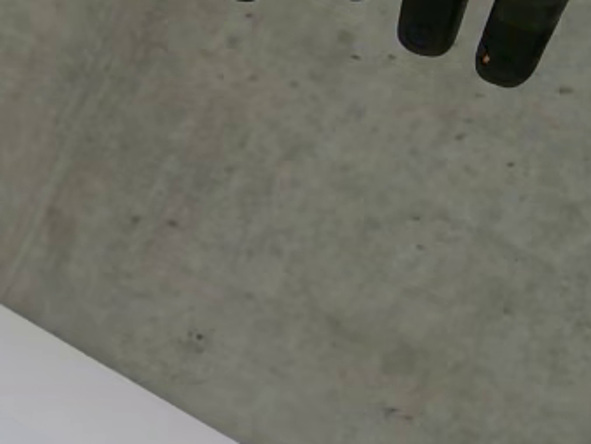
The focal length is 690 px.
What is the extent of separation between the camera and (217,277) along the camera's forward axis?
27.01 inches

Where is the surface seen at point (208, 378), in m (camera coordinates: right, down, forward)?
(-0.089, 0.160, 0.697)

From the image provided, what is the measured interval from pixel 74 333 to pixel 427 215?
1.241 ft

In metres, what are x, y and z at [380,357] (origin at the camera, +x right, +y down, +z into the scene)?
(0.081, 0.132, 0.679)

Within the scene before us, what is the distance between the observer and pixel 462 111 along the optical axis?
2.130 feet

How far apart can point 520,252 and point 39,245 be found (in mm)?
475

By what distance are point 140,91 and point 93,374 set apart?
0.287 meters

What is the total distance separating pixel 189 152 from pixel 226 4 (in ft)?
0.478

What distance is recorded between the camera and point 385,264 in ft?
2.197

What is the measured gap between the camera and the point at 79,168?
2.259ft

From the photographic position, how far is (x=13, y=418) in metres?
0.530

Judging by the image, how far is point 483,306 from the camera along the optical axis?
665 millimetres

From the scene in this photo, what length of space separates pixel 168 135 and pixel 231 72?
0.286 feet

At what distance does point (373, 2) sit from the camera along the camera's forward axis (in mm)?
646

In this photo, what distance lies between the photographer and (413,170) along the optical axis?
0.659 m

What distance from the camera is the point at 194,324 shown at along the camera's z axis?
2.275 ft

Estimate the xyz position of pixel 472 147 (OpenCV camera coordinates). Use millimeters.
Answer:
(160, -67, 652)

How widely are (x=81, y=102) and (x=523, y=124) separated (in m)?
0.422
